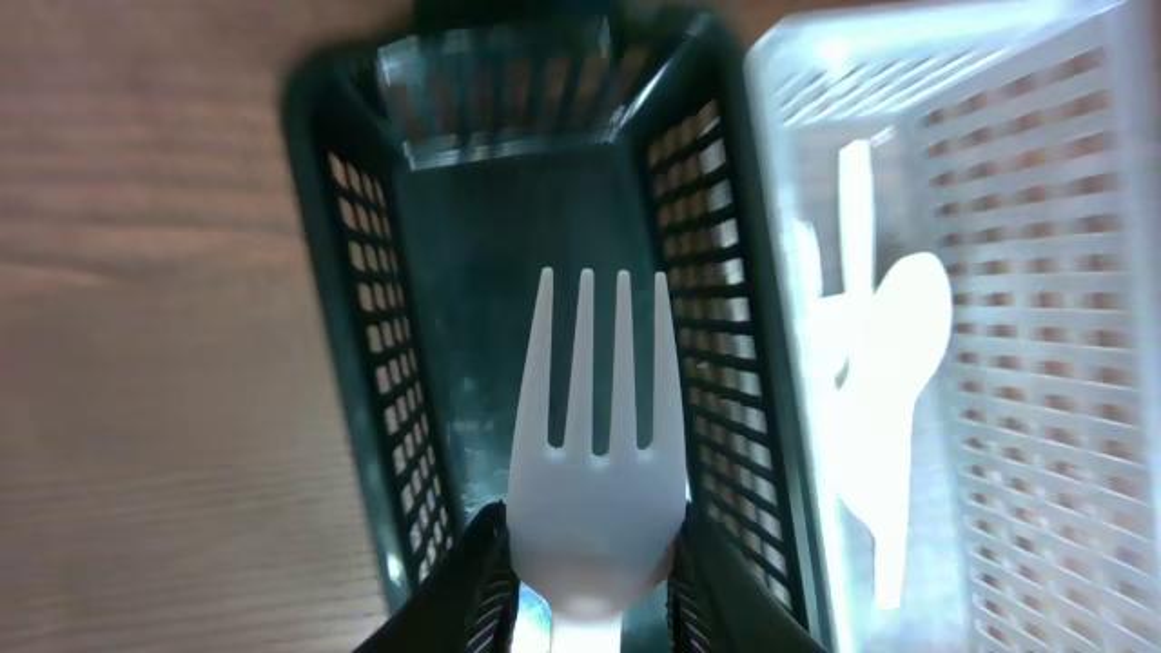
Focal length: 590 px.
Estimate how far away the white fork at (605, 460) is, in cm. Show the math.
Physical size ≈ 2.6 cm
Edge pixels: (512, 460), (684, 460)
Size in the image = 684 - 512 = 172 px
Depth = focal length × physical size / size in the image = 590 × 2.6 / 172 = 8.9 cm
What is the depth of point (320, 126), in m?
0.15
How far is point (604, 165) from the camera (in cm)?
24.2
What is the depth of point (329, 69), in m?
0.15
